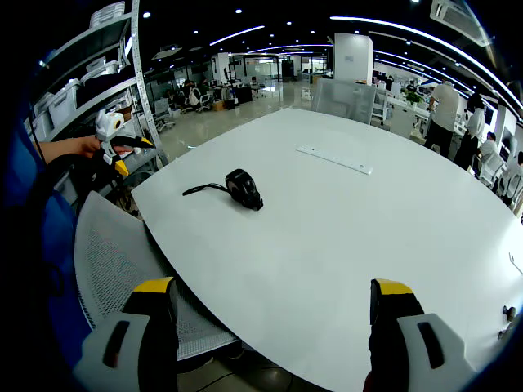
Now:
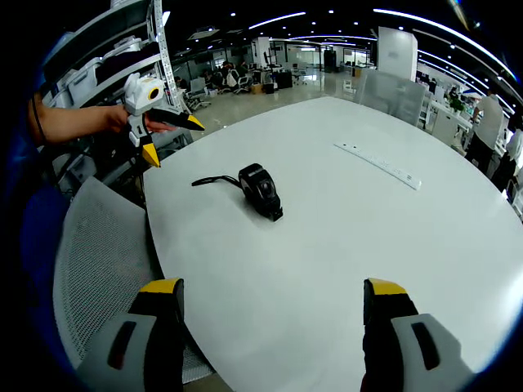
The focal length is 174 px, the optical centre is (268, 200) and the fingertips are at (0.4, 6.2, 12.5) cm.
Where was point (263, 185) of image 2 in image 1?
[247, 183]
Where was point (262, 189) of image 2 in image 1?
[247, 186]
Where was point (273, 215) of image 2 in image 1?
[256, 206]
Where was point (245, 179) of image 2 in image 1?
[232, 181]
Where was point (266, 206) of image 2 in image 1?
[249, 200]
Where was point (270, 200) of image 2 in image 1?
[252, 194]
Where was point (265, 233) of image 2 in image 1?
[253, 220]
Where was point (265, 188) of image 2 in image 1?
[249, 185]
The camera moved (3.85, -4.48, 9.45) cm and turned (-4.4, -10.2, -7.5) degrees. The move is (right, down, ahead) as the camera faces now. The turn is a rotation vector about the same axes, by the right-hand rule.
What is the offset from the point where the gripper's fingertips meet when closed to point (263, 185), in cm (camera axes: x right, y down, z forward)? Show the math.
Same point in image 1: (247, 183)
Lens distortion: small
Without the rotation = (247, 183) rotated by (4.4, 10.2, 7.5) degrees = (281, 169)
Disparity in x = 281 - 263 = 18 px
Pixels from centre = 281 - 268 = 13 px
Depth = (focal length * move right - pixels from centre * move ahead) / disparity = (174 * 3.85 - 13 * 9.45) / 18 = (669.9 - 122.85) / 18 = 547.05 / 18 = 30.4 cm
Right of the camera = (x - centre x) * depth / focal length = (263 - 268) * 30.4 / 174 = -0.9 cm
Down from the camera = (y - centre y) * depth / focal length = (185 - 200) * 30.4 / 174 = -2.6 cm
From the fingertips = (right, down, depth) - fingertips = (-0.9, -2.6, 30.4) - (0.4, 6.2, 12.5) = (-1.3, -8.8, 17.9) cm
Between the fingers? no
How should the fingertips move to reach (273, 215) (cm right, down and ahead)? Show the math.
Same point in image 1: (256, 206)
Lens distortion: small
Without the rotation = (256, 206) rotated by (4.4, 10.2, 7.5) degrees = (287, 193)
Disparity in y = 193 - 215 = -22 px
Pixels from centre = 193 - 200 = -7 px
Depth = (focal length * move down - pixels from centre * move ahead) / disparity = (174 * (-4.48) - (-7) * 9.45) / (-22) = (-779.52 - (-66.15)) / (-22) = -713.37 / (-22) = 32.4 cm
Right of the camera = (x - centre x) * depth / focal length = (273 - 268) * 32.4 / 174 = 0.9 cm
Down from the camera = (y - centre y) * depth / focal length = (215 - 200) * 32.4 / 174 = 2.8 cm
From the fingertips = (right, down, depth) - fingertips = (0.9, 2.8, 32.4) - (0.4, 6.2, 12.5) = (0.5, -3.4, 19.9) cm
Between the fingers? no
